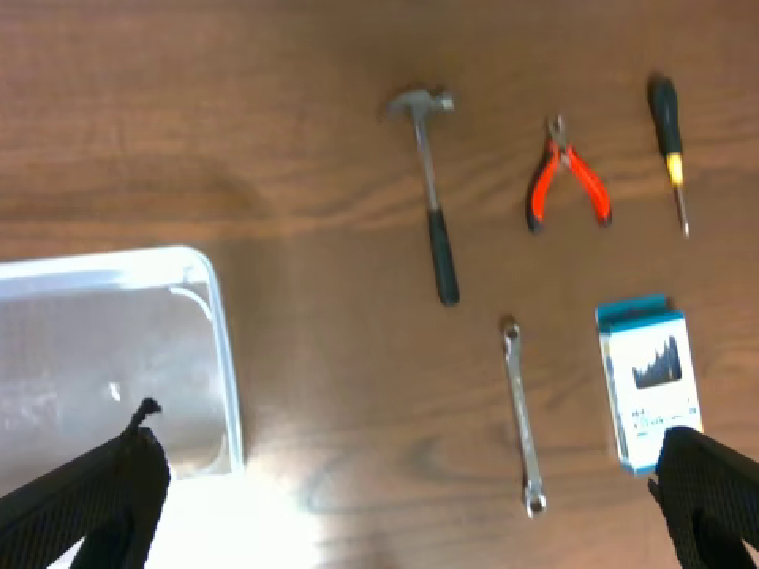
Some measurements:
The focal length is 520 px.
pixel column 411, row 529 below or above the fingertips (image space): below
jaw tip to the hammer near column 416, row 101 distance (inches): 15.5
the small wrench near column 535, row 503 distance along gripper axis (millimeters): 255
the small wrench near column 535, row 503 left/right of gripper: right
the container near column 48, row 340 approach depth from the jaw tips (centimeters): 25.3
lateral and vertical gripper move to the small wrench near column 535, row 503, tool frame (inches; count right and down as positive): 4.4, 11.4
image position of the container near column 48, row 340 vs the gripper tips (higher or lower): higher
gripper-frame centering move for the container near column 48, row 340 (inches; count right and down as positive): -10.6, 4.9
